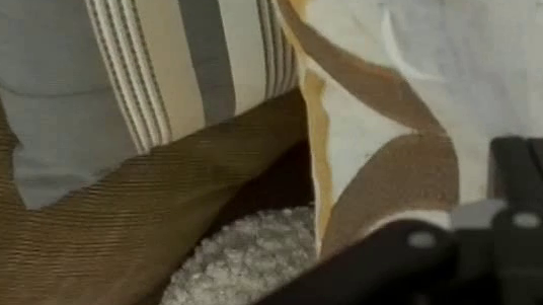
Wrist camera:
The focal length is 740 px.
Check whether the distance from the camera to the spot at pixel (144, 72) exceeds 1000 millimetres.

No

Let me know how far beyond the spot at pixel (520, 40) the spot at pixel (176, 287) sits along the viewing direction. Tell me briefly.

Roughly 482 millimetres.

Now find how far the spot at pixel (188, 147) is from the spot at pixel (138, 285). Tell me briefly.

Close to 127 millimetres.

Report the depth value at the spot at pixel (188, 147). Tell me briefly.

Estimated at 612 millimetres.

Answer this for the image: the spot at pixel (189, 15) closer to the camera than the spot at pixel (138, 285)?

Yes

how far the spot at pixel (144, 72) from the spot at pixel (189, 15)
Tell me briefly.

Close to 43 millimetres.

